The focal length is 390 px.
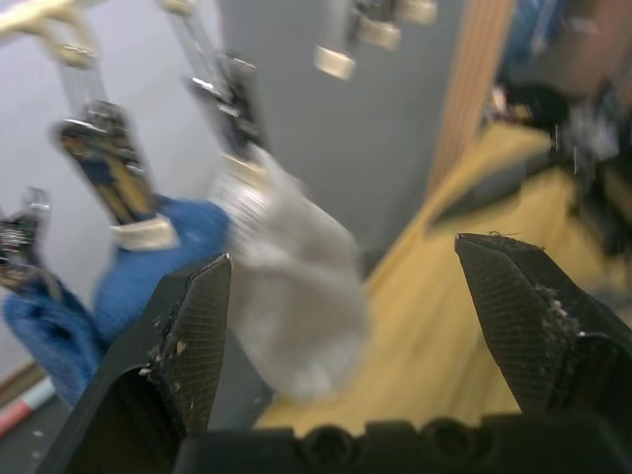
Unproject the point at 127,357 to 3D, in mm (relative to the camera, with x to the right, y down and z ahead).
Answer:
(-31, 20, 62)

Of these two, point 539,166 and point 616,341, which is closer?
point 616,341

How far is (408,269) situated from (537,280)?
0.882ft

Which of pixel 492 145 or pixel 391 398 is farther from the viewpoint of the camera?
pixel 492 145

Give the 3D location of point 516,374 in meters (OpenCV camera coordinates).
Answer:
(0.041, 0.029, 0.080)

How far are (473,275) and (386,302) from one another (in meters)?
0.219

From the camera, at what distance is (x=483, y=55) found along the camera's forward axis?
43.5 centimetres

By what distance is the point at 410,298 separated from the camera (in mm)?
319

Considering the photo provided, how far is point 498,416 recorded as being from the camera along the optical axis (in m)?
0.055

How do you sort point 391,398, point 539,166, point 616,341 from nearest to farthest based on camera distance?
point 616,341 < point 539,166 < point 391,398

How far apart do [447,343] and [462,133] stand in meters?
0.307

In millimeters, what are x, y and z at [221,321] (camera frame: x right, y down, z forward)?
(-25, 22, 97)

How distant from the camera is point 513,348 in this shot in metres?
0.080

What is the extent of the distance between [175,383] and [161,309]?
14 mm

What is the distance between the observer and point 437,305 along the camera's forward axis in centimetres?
31.3

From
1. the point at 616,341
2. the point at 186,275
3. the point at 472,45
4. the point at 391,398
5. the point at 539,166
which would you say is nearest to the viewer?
the point at 616,341

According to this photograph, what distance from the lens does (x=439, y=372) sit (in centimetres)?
27.4

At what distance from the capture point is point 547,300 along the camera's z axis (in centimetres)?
6.8

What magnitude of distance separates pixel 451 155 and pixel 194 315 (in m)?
0.497

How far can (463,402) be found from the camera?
0.851 ft

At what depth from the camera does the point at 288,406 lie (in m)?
0.256

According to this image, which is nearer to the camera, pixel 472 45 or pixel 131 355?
pixel 131 355

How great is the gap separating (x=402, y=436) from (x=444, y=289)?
28.5 centimetres
